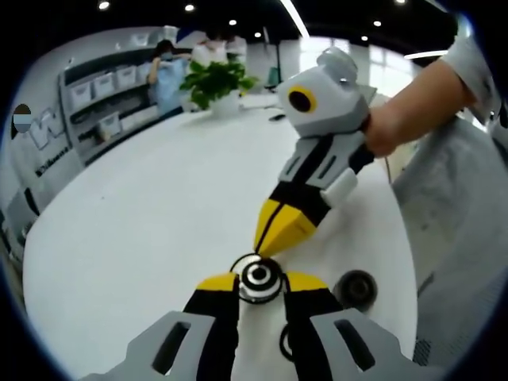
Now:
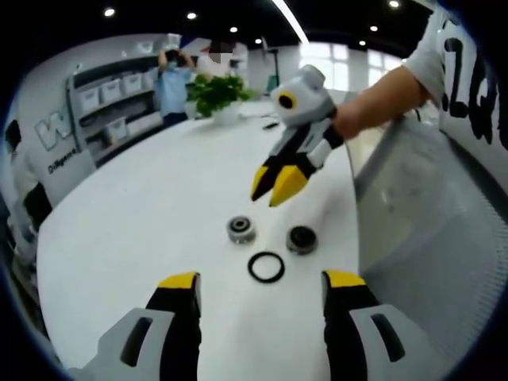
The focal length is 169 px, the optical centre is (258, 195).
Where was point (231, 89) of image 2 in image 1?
[232, 75]
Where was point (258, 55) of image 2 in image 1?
[258, 48]
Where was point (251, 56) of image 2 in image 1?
[250, 50]
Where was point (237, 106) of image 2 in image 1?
[238, 96]
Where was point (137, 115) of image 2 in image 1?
[132, 110]
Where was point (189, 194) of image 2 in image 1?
[176, 209]
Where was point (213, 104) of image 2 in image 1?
[211, 93]
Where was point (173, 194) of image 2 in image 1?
[156, 208]
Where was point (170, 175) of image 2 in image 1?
[155, 178]
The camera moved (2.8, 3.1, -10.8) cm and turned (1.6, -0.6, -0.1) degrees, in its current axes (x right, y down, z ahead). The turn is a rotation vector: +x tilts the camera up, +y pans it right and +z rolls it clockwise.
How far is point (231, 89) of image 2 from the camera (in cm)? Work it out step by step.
In image 1: (232, 75)
Lens distortion: too large to triangulate
Depth ≈ 69.9 cm
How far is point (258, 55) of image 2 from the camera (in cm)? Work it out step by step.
In image 1: (258, 48)
Lens distortion: too large to triangulate
Depth ≈ 339.6 cm
